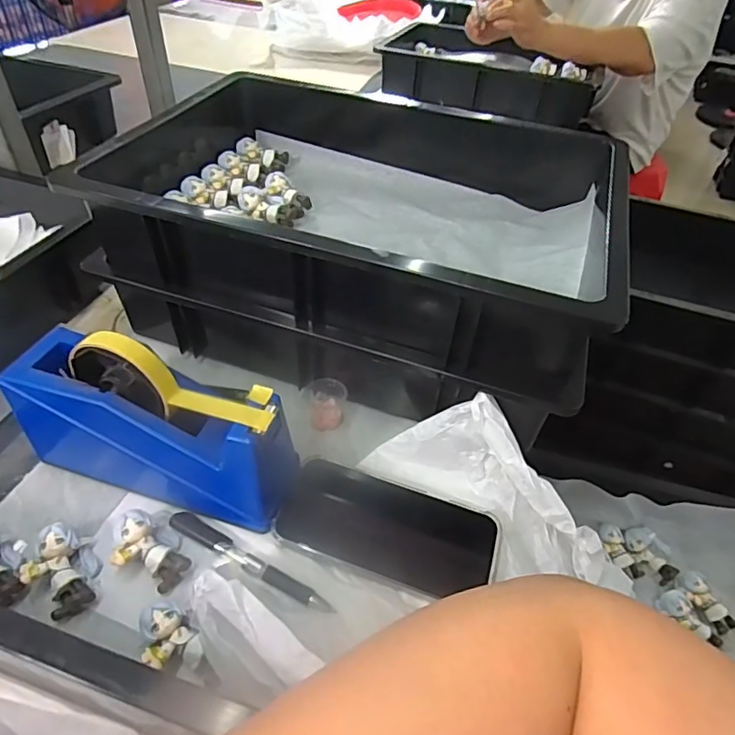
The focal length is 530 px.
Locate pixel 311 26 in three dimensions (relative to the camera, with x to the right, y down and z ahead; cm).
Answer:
(-12.8, -78.0, 120.4)

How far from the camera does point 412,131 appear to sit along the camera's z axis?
0.624 meters

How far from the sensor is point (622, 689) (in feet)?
0.655

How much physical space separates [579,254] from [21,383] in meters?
0.456

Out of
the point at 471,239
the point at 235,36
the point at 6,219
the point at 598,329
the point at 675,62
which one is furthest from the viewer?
the point at 235,36

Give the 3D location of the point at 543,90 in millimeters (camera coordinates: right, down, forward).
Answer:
(325, -509, 968)

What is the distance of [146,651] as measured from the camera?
32.7 cm

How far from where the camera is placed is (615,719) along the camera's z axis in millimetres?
196

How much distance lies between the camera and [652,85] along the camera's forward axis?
1.111 metres

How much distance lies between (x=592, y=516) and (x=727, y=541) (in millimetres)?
149

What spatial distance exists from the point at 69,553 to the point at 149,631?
0.286 ft

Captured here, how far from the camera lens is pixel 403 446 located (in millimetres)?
439

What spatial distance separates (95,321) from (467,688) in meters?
0.519

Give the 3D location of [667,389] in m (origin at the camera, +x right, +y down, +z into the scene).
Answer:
(0.426, 0.032, 0.749)

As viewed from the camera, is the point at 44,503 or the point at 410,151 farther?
the point at 410,151

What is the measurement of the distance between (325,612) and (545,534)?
0.187 metres

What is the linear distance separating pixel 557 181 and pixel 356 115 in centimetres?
25.1

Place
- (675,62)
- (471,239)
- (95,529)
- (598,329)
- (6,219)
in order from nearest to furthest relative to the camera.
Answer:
(95,529) → (471,239) → (6,219) → (598,329) → (675,62)

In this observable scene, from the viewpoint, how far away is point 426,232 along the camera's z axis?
21.52 inches

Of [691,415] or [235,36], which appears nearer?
[691,415]

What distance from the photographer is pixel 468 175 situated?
25.18 inches

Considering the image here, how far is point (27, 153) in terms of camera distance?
587 millimetres

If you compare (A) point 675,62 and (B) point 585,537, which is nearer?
(B) point 585,537
